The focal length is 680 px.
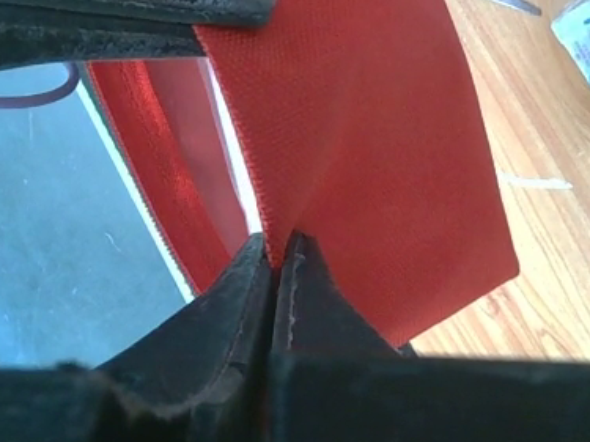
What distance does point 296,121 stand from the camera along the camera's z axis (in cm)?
12.6

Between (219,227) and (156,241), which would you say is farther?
(156,241)

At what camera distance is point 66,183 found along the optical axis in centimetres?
54.0

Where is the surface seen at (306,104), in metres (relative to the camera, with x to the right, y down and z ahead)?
(0.002, -0.022, 0.128)

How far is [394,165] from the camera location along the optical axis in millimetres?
155

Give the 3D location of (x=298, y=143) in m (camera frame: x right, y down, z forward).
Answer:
(0.001, -0.015, 0.126)

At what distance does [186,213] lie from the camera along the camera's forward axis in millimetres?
197

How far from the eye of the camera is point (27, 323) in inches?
25.33

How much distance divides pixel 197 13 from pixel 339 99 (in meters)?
0.040

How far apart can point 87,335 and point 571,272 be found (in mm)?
413

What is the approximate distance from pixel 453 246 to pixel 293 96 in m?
0.072

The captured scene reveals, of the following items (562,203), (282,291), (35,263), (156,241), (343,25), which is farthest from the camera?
(35,263)

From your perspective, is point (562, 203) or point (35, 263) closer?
point (562, 203)

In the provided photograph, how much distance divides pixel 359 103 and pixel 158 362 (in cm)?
8.0

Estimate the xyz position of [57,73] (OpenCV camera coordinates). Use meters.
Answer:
(-0.181, -0.113, 0.508)

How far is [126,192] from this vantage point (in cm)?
49.5

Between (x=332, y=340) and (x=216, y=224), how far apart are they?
11.5 centimetres

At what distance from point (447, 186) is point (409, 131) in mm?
21

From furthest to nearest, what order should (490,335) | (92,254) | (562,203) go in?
1. (92,254)
2. (490,335)
3. (562,203)

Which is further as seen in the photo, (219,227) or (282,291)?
(219,227)

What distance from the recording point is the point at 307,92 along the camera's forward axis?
129 mm

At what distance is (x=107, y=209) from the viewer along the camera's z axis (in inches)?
20.29

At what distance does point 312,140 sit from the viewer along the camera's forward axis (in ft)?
0.426
